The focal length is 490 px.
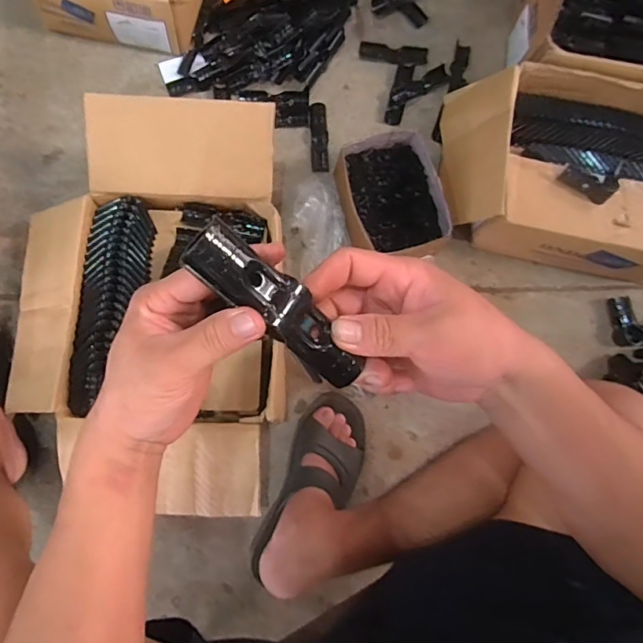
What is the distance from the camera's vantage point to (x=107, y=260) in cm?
67.0

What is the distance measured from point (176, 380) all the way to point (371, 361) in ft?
0.393

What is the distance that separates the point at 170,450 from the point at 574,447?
472 millimetres

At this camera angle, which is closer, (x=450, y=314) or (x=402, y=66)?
(x=450, y=314)

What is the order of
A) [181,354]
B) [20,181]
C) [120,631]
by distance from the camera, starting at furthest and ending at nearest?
[20,181] → [120,631] → [181,354]

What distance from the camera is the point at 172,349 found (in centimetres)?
27.5

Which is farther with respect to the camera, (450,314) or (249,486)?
(249,486)

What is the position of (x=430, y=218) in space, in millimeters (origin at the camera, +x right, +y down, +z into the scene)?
(175, -173, 801)

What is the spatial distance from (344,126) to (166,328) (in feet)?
2.248

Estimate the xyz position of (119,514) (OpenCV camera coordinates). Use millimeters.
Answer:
(-124, 116, 297)

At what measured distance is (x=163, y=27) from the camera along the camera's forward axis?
78.5 centimetres

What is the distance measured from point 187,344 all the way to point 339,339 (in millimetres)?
89

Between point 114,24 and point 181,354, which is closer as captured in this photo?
point 181,354

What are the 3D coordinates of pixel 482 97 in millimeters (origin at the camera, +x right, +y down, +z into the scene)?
(265, -378, 811)

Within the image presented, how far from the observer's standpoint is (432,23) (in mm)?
922

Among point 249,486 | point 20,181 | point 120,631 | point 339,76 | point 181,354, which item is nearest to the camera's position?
point 181,354

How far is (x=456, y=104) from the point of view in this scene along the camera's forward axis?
33.40 inches

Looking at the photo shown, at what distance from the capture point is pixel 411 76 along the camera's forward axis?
88.6cm

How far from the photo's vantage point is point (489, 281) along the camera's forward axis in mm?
854

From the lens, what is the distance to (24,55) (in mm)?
829

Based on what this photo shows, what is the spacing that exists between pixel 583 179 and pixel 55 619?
0.821 metres

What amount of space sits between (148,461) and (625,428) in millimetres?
320

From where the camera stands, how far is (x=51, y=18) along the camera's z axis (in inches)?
31.48
